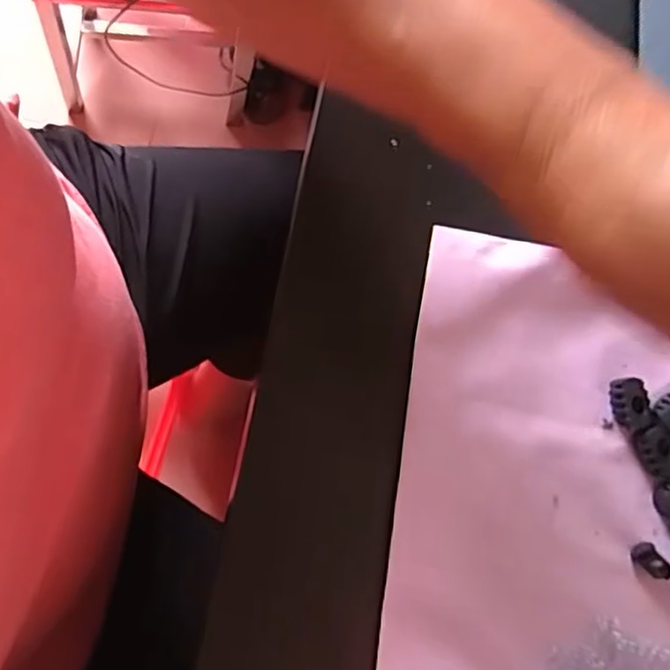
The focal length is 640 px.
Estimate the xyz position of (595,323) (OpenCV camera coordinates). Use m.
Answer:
(0.115, -0.008, 0.337)

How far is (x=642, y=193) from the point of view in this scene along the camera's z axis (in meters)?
0.180

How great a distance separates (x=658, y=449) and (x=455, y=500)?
9.5 centimetres

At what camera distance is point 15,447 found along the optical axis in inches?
8.16

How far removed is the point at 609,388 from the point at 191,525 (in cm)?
31.8

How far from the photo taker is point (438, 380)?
0.312m

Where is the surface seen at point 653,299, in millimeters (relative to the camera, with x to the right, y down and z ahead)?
(75, -10, 182)

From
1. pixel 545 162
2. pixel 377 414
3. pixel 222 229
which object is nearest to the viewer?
pixel 545 162

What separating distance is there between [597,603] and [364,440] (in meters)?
0.115

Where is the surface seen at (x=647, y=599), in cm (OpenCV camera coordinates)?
(12.5, 11.1, 32.0)

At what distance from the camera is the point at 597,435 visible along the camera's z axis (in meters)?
0.330

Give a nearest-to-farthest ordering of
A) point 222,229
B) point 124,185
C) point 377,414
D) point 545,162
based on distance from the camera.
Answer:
point 545,162, point 377,414, point 124,185, point 222,229

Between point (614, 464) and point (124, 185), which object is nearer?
point (614, 464)

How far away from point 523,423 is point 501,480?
0.093ft

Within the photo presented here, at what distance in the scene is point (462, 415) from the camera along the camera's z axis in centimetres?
31.4

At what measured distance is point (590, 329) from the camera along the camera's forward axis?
33.7 centimetres

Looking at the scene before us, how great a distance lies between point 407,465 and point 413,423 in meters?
0.019

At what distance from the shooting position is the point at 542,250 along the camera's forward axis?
333mm

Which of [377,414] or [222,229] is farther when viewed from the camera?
[222,229]

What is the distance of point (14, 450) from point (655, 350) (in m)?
0.290

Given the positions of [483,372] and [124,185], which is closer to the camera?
[483,372]

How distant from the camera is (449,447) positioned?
31.0cm

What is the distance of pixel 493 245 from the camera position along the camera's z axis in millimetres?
330
